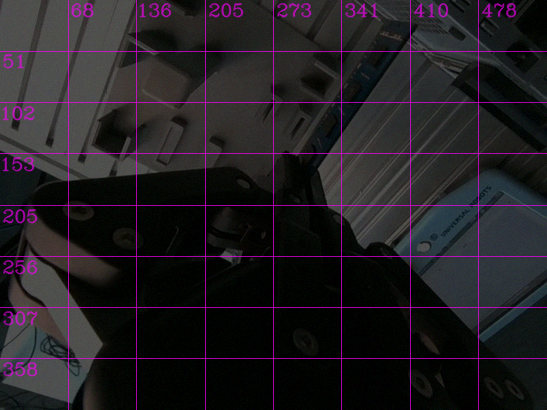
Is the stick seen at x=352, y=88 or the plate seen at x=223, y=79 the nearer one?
Comparing how far the stick seen at x=352, y=88 and the plate seen at x=223, y=79 are from the camera, the nearer is the stick.
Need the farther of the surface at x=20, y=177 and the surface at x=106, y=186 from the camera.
When the surface at x=20, y=177 and the surface at x=106, y=186 are compared by camera distance, the farther is the surface at x=20, y=177.
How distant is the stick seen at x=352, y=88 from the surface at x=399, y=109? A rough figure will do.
The surface at x=399, y=109 and the stick seen at x=352, y=88 are 254 mm apart.
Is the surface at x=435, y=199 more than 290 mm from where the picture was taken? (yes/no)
yes
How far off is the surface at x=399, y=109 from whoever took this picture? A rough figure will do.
The z-distance from the camera to the surface at x=399, y=109 is 374 mm.
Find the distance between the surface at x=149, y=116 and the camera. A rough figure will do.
The surface at x=149, y=116 appears at a camera distance of 378 mm.
